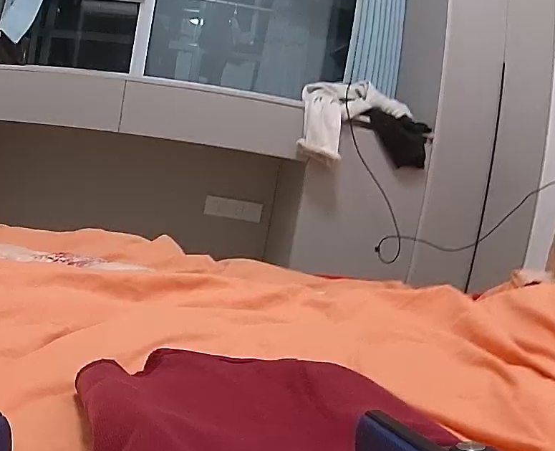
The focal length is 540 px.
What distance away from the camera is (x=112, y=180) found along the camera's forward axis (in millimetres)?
2266

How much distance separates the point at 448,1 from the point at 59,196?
1832 millimetres

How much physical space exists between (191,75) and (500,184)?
1.523 m

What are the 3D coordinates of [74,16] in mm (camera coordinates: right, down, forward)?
(-952, -1055, 2377)

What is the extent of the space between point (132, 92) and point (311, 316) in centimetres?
134.5

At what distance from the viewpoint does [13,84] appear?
1.694m

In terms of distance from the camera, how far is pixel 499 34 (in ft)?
6.514

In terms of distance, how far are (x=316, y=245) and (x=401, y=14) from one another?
123.1 centimetres

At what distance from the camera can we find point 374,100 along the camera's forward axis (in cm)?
203.2

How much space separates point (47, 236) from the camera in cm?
116.9

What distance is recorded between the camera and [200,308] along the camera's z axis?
59.8cm

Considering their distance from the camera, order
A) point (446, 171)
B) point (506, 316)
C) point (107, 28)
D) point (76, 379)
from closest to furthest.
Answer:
1. point (76, 379)
2. point (506, 316)
3. point (446, 171)
4. point (107, 28)

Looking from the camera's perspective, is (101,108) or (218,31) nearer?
(101,108)

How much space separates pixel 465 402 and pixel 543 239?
5.861ft

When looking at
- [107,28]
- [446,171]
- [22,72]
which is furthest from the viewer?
[107,28]

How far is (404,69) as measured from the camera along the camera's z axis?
229.7 cm

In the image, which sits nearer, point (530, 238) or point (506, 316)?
point (506, 316)

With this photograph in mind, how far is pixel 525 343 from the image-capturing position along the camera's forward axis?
629 mm

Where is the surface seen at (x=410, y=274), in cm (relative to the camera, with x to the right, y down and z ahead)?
(50.7, 17.4, 199.3)

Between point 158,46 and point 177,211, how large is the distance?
85.9 cm

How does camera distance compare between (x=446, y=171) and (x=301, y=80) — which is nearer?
(x=446, y=171)

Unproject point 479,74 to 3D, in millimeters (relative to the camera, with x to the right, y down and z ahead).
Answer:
(811, -607, 1982)

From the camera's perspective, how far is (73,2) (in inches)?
92.77
